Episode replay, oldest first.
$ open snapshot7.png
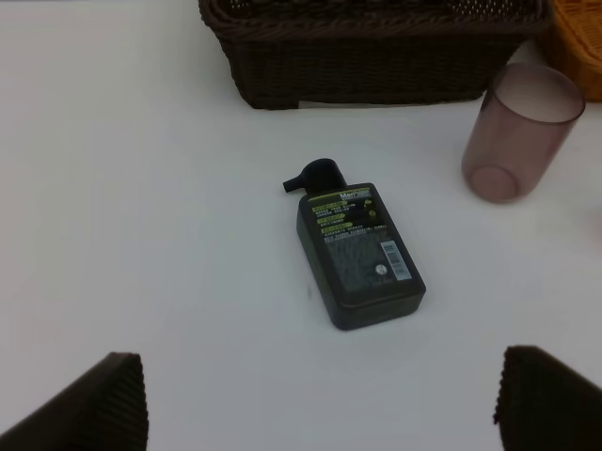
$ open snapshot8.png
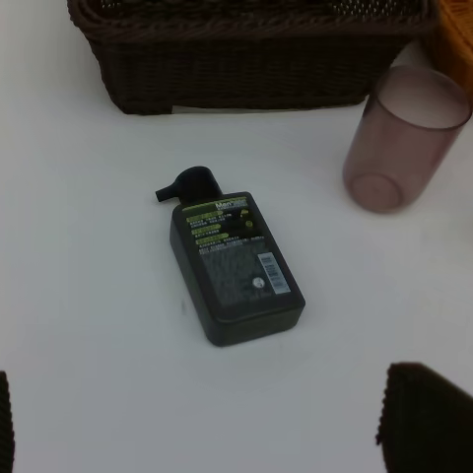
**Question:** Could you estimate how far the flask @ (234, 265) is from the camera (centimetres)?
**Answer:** 39.6 cm

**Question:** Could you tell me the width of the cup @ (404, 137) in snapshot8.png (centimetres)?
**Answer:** 6.5 cm

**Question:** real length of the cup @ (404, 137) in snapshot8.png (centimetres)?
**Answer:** 11.2 cm

